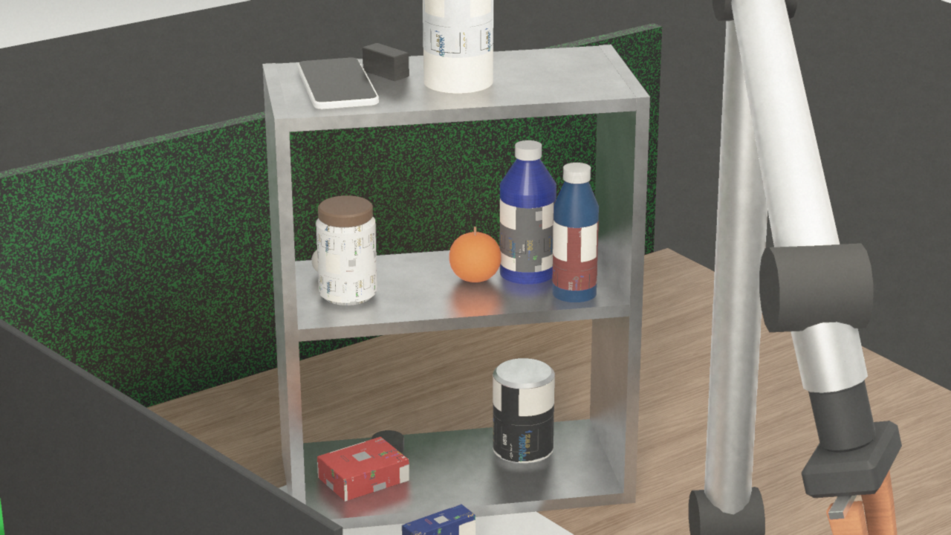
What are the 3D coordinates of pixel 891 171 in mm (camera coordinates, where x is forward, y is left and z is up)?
(5593, -1180, 273)

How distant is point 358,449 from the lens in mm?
2354

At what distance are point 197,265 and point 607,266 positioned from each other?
1.902 ft

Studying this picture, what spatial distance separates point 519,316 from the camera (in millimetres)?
2200

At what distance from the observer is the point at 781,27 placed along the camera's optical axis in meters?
1.669

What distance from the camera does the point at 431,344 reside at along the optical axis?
2710 mm

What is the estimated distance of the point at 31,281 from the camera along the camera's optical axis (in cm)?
243.8

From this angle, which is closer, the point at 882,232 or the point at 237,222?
the point at 237,222

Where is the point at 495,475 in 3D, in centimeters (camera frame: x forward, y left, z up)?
(235.5, -2.4, -24.9)

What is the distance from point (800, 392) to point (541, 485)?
43.5cm

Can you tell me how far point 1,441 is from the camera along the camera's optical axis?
72.03 inches

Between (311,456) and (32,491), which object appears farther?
(311,456)

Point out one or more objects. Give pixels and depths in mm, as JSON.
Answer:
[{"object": "box", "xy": [362, 468], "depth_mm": 2313}, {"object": "jar", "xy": [346, 250], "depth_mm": 2183}]

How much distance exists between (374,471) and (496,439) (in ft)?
0.541

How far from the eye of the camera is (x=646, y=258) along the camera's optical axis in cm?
297.0

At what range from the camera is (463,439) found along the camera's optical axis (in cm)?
243.6

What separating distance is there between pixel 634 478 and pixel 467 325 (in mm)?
293
